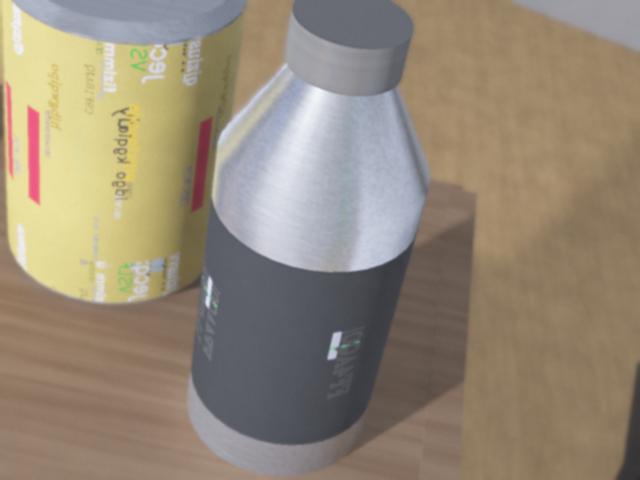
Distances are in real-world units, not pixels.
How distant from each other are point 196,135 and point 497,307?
1893 millimetres

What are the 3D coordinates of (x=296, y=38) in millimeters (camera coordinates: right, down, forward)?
(-6, -48, 259)

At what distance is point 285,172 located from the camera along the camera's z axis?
0.268m

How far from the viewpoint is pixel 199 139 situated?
34.1cm

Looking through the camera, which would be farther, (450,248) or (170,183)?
(450,248)

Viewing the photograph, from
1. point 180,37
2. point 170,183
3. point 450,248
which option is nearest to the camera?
point 180,37

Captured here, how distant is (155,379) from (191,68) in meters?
0.102

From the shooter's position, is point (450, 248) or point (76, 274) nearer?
point (76, 274)

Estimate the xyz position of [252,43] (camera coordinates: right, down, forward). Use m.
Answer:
(-0.175, -0.508, 2.821)

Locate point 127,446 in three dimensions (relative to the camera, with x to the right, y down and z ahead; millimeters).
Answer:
(-58, 63, 330)

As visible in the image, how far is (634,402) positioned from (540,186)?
1.589 m

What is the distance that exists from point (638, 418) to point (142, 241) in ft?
2.257

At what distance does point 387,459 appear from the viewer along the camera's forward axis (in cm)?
34.3

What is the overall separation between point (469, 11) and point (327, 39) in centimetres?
299.8

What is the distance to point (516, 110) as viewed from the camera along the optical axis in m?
2.775

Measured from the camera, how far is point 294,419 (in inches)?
12.36

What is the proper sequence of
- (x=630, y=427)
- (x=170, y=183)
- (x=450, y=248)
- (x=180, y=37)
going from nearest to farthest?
(x=180, y=37)
(x=170, y=183)
(x=450, y=248)
(x=630, y=427)

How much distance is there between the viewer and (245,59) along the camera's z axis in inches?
108.48

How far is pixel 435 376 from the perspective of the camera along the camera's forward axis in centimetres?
37.3

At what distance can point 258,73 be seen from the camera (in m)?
2.714

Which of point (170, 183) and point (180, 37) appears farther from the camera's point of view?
point (170, 183)

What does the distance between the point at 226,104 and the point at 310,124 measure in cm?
8.8

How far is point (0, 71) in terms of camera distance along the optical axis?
254.1 centimetres
